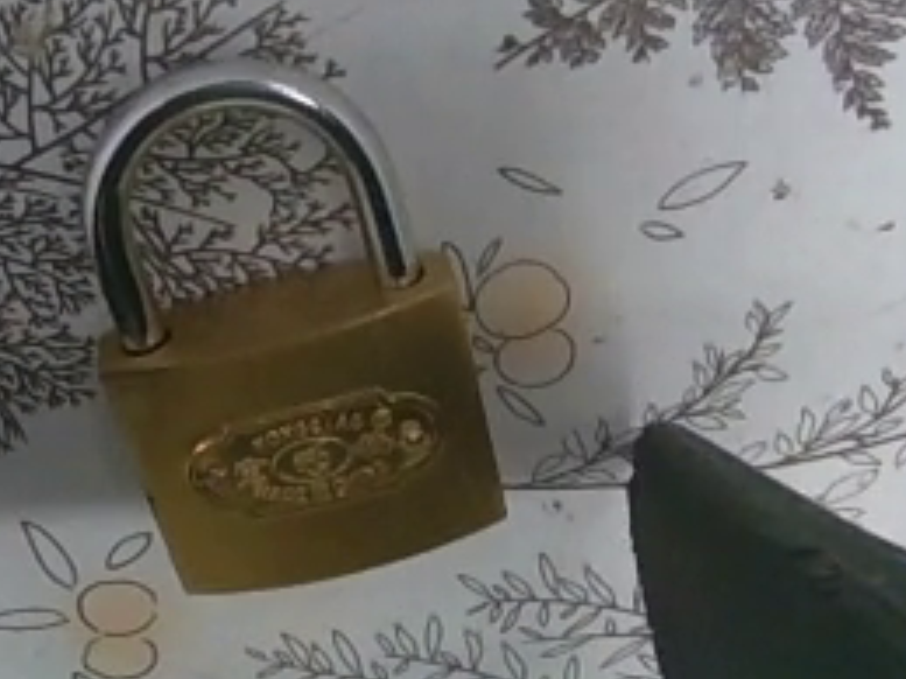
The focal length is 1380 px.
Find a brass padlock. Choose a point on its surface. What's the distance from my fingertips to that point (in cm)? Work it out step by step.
Where the fingertips would meet: pixel (268, 452), depth ≈ 14.9 cm
Brass padlock: pixel (302, 414), depth ≈ 13.7 cm
Forward = object depth − fingertip depth = 13.7 − 14.9 = -1.2 cm
Right of the fingertips ≈ 0.4 cm
Down from the fingertips ≈ -0.5 cm
Straight-line distance = √(forward² + right² + down²) = √((-1.2)² + 0.4² + (-0.5)²) = 1.4 cm
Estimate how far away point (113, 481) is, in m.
0.155
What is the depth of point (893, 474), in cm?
16.1
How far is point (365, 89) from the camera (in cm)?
13.3
